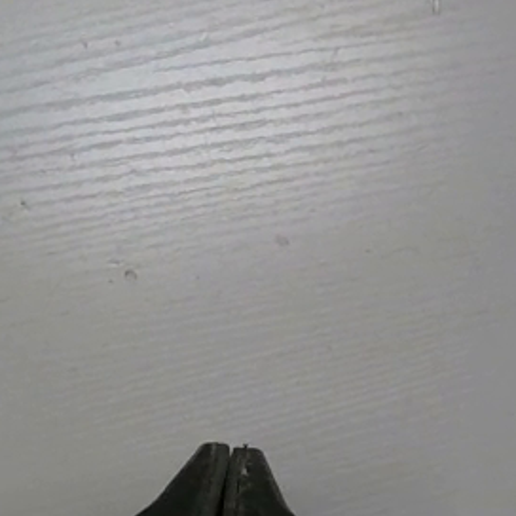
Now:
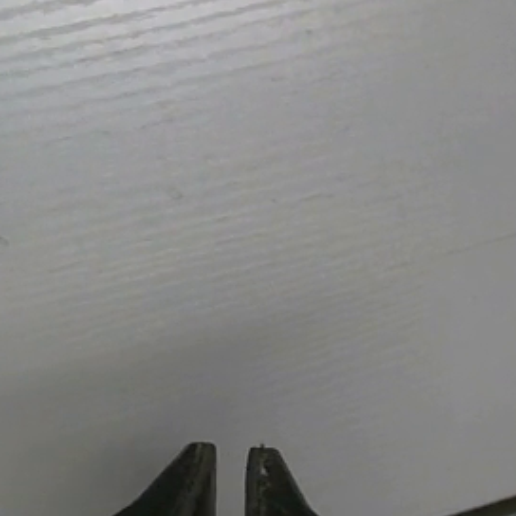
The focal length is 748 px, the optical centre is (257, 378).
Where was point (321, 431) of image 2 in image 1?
[401, 463]
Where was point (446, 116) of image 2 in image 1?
[514, 187]
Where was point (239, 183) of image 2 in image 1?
[337, 234]
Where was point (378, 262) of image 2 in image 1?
[455, 309]
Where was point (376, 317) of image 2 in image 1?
[453, 359]
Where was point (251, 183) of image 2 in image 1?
[347, 235]
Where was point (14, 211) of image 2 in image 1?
[145, 249]
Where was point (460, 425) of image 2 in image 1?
out of view
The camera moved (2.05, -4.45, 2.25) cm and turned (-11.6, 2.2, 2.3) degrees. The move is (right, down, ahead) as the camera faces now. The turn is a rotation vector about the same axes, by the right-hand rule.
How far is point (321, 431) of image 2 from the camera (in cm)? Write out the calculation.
Same point in image 1: (401, 463)
Lens distortion: small
Without the rotation = (401, 463) rotated by (11.6, -2.2, -2.3) degrees = (371, 306)
Parallax in y = 306 - 431 = -125 px
Pixels from centre = 306 - 378 = -72 px
Depth = (focal length * move down - pixels from centre * move ahead) / parallax = (748 * (-4.45) - (-72) * 2.25) / (-125) = (-3328.6 - (-162)) / (-125) = -3166.6 / (-125) = 25.3 cm
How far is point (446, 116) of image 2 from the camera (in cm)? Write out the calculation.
Same point in image 1: (514, 187)
Lens distortion: small
Without the rotation = (514, 187) rotated by (11.6, -2.2, -2.3) degrees = (489, 7)
Parallax in y = 7 - 116 = -109 px
Pixels from centre = 7 - 378 = -371 px
Depth = (focal length * move down - pixels from centre * move ahead) / parallax = (748 * (-4.45) - (-371) * 2.25) / (-109) = (-3328.6 - (-834.75)) / (-109) = -2493.85 / (-109) = 22.9 cm
